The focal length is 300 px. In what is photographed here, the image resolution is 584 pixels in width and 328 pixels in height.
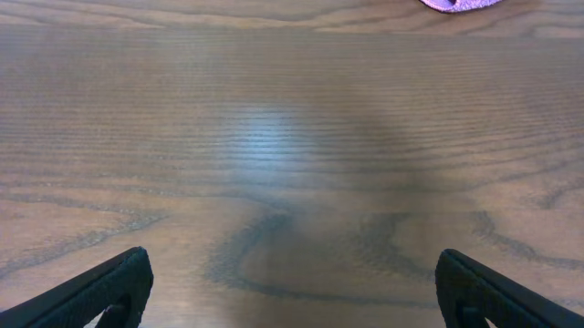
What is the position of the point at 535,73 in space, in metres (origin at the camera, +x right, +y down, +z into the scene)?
(0.224, -0.082, 0.268)

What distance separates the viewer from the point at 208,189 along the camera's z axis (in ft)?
0.647

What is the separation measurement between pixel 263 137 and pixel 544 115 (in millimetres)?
234

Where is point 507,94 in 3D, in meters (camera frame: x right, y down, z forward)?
(0.189, -0.059, 0.253)

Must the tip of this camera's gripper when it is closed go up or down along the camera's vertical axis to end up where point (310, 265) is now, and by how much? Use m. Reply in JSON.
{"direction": "down", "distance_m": 0.027}

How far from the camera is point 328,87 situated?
24.5 centimetres

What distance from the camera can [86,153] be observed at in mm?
204

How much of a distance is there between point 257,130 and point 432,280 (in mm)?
152

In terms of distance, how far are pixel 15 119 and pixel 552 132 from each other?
41.2cm

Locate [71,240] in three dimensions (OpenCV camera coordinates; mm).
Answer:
(-131, 47, 177)

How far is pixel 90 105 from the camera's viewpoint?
223 mm

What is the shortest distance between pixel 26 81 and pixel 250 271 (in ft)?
0.757

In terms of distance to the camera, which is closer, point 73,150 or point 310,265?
point 310,265

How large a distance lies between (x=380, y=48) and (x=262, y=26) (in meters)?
0.111

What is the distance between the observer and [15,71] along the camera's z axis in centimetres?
23.5

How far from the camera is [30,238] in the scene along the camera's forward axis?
0.176 metres

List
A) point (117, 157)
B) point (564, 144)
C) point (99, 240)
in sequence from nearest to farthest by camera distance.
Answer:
point (99, 240), point (117, 157), point (564, 144)

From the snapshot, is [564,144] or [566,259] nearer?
[566,259]

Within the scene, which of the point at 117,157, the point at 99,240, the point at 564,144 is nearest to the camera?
the point at 99,240

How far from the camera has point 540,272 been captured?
0.600ft

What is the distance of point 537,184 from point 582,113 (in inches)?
3.71

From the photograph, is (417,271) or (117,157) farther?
(117,157)

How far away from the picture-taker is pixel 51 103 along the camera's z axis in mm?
222

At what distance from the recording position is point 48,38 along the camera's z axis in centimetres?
25.4

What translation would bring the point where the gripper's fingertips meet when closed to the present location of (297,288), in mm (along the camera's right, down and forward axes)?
(5, 38, 77)

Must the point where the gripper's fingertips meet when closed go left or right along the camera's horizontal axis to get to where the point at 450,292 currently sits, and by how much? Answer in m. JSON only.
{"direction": "right", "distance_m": 0.046}

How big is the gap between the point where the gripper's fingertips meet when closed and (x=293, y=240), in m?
0.091
